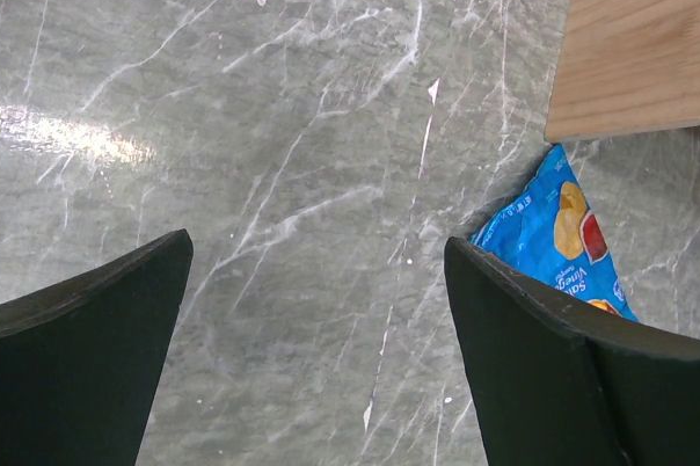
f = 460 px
Figure out the distance from the fingertips to the blue chip bag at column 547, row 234. Reply in plain English.
Answer:
35.6 centimeters, roughly.
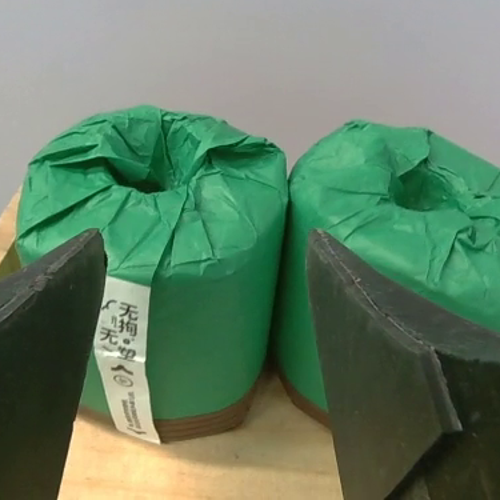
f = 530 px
Figure out the distance from the fingertips to the green roll at column 183, row 192. Reply in plain English.
Answer:
5.0 centimeters, roughly.
